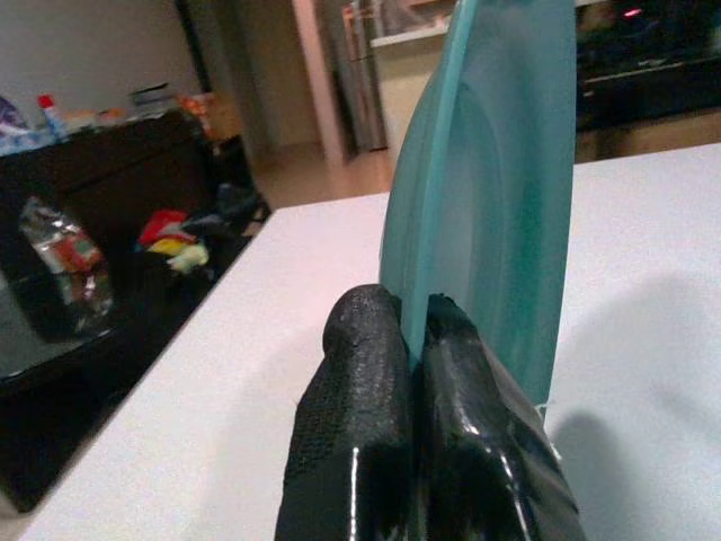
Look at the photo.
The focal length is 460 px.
the point at <230, 413> z distance from camera (cm): 33.7
depth of the point at <510, 76> (cm): 16.7
farther object (the point at <180, 489> | the point at <630, 315>): point at <630, 315>
the point at <143, 453> depth from viewpoint (cm): 31.5
